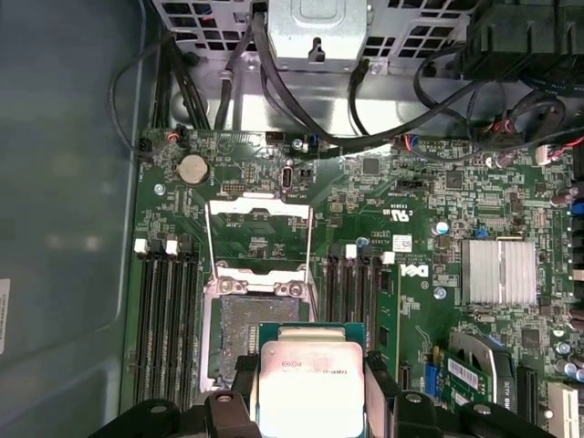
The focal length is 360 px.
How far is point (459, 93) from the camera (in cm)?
23.4
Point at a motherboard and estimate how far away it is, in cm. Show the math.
Location: (276, 227)
Edge pixels: (131, 268), (573, 286)
Size in the image = √((573 − 131)² + (286 − 268)²) = 442 px
Physical size ≈ 30.0 cm
Depth = focal length × physical size ÷ size in the image = 360 × 30.0 ÷ 442 = 24.4 cm
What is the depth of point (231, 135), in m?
0.26
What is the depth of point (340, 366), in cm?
14.5
